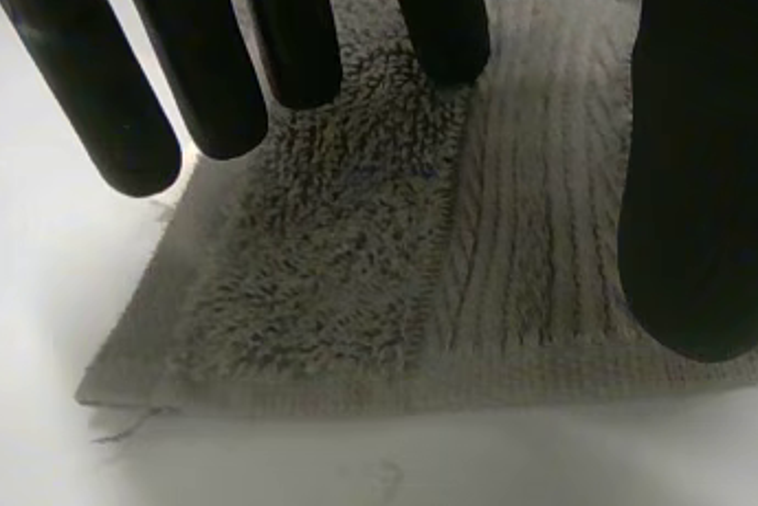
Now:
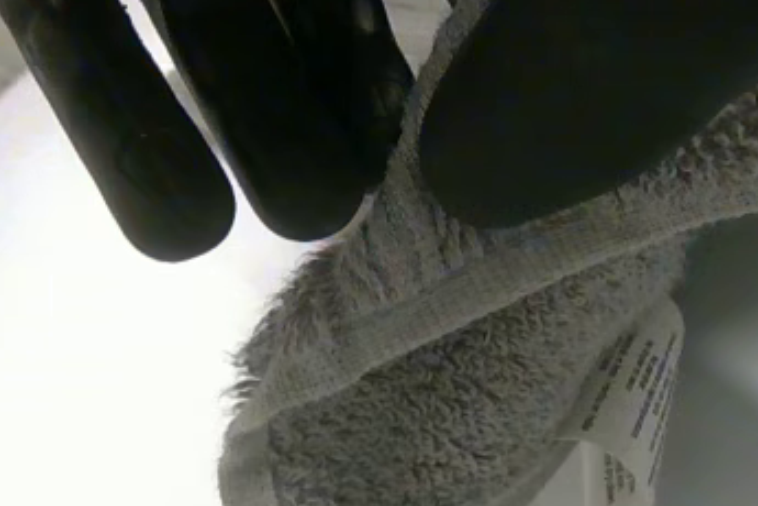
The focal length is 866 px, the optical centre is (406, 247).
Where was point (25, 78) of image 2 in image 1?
out of view
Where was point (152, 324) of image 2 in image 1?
out of view
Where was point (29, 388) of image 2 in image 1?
out of view
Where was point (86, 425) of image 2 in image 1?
out of view
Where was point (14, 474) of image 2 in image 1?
out of view
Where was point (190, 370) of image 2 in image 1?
out of view
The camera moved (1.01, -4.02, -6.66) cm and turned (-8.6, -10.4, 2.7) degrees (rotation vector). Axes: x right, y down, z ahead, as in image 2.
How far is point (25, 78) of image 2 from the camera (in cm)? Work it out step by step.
In image 1: out of view, so can't triangulate
Depth ~ 63.7 cm
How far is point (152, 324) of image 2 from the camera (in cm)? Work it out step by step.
In image 1: out of view, so can't triangulate
Depth ~ 31.4 cm
